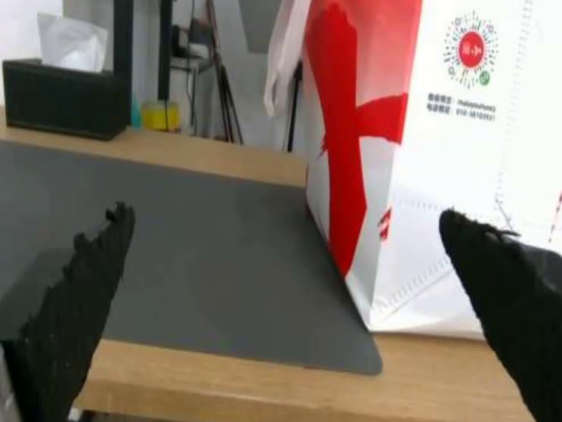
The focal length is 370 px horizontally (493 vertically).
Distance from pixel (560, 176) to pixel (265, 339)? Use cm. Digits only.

29.2

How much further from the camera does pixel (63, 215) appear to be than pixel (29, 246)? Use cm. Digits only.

6.6

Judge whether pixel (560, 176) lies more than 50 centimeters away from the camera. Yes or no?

no

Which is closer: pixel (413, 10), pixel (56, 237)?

pixel (413, 10)

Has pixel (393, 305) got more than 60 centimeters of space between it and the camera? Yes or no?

no

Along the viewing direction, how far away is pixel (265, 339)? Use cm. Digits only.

34.8

